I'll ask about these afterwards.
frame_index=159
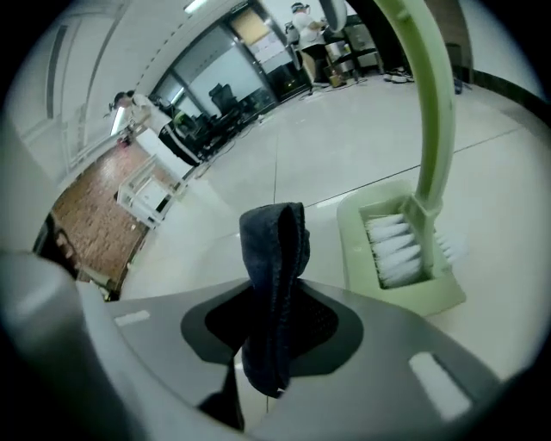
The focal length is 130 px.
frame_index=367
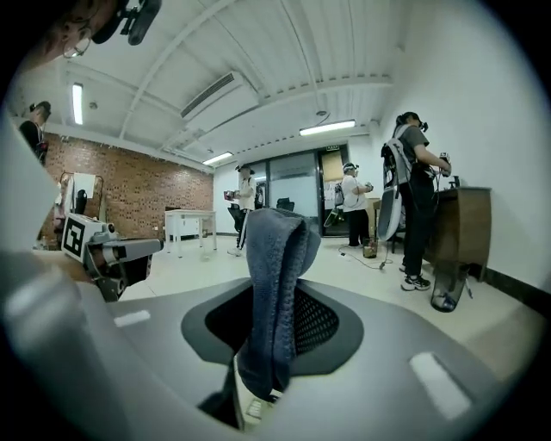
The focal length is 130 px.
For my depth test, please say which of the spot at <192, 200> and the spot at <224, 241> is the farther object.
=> The spot at <192, 200>
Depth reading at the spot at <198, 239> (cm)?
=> 368 centimeters
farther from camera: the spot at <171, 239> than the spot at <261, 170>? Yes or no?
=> No
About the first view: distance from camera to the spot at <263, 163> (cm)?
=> 54 centimeters
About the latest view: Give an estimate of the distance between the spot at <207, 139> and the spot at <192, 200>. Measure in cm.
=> 207 centimeters
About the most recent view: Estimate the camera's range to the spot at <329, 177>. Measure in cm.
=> 357 centimeters
